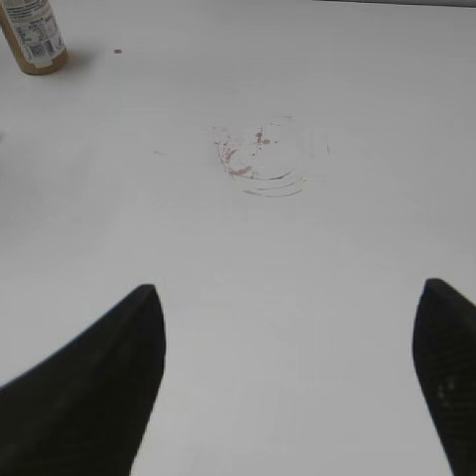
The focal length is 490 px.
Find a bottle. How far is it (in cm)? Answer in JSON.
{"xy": [28, 20], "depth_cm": 46.9}
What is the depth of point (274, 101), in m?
0.496
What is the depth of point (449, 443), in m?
0.103
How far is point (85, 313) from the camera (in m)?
0.341
